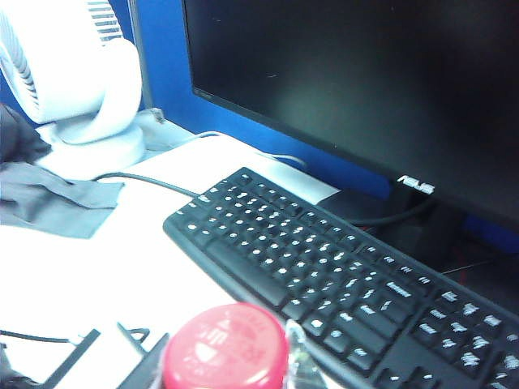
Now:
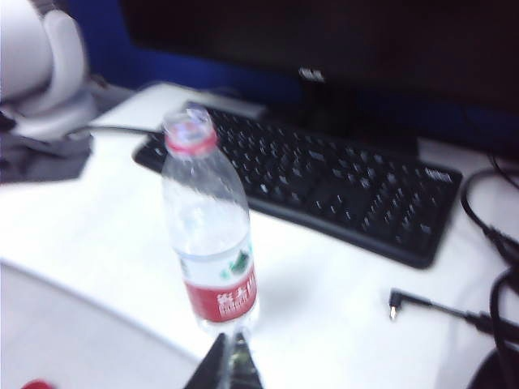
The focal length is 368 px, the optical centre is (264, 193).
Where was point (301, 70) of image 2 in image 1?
[404, 177]
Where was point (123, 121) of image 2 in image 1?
[165, 176]
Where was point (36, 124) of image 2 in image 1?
[73, 155]
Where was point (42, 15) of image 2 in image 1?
[104, 42]
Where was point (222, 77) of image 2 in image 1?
[290, 145]
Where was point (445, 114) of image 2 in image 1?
out of view
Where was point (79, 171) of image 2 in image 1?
[95, 230]
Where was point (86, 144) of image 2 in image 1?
[114, 196]
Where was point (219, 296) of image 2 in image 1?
out of view
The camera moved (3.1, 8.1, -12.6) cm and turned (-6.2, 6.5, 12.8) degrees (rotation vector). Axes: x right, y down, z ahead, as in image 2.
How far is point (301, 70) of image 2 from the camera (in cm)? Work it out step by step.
In image 1: (404, 177)
Lens distortion: small
Corrected for the turn = (404, 177) rotated by (6.2, -6.5, -12.8) degrees = (349, 113)
Disparity in x = 349 - 301 = 48 px
Pixels from centre = 349 - 264 = 85 px
Depth = (focal length × move right - pixels from centre × move ahead) / disparity = (368 × 3.1 - 85 × (-12.6)) / 48 = (1140.8 - (-1071)) / 48 = 2211.8 / 48 = 46.1 cm
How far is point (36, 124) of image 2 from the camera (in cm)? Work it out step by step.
In image 1: (73, 155)
Lens distortion: small
Corrected for the turn = (73, 155) rotated by (6.2, -6.5, -12.8) degrees = (5, 162)
Disparity in y = 162 - 124 = 38 px
Pixels from centre = 162 - 193 = -31 px
Depth = (focal length × move down - pixels from centre × move ahead) / disparity = (368 × 8.1 - (-31) × (-12.6)) / 38 = (2980.8 - 390.6) / 38 = 2590.2 / 38 = 68.2 cm
